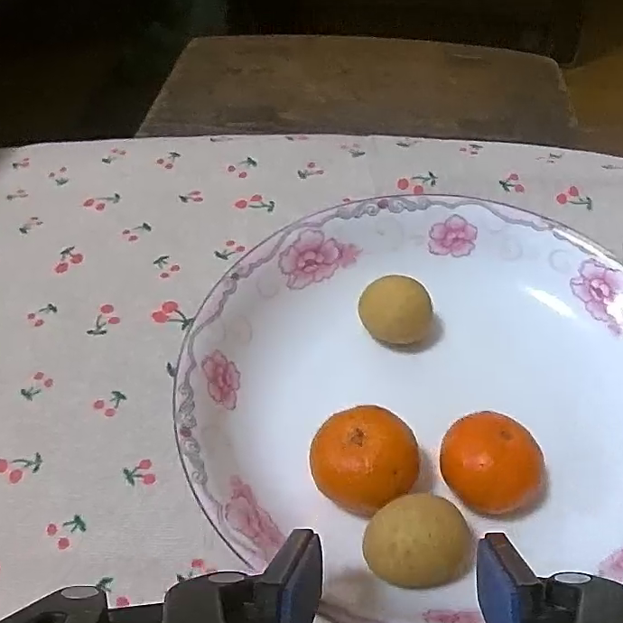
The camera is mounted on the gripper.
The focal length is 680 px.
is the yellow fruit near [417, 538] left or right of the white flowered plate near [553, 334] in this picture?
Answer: left
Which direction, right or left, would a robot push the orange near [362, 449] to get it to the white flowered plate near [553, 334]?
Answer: right
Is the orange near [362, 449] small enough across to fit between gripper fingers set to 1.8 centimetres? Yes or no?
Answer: No.
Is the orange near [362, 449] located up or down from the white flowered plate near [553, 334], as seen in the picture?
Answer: down
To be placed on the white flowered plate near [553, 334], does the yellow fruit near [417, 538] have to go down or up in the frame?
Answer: up
